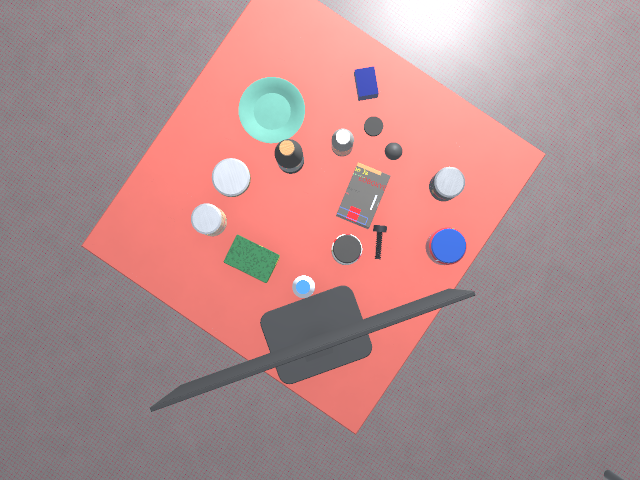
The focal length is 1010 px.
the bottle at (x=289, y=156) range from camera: 2.1 m
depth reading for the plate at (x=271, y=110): 2.3 m
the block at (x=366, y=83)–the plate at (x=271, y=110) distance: 0.2 m
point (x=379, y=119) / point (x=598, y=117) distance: 1.1 m
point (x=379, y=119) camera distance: 2.3 m
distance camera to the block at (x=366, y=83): 2.2 m
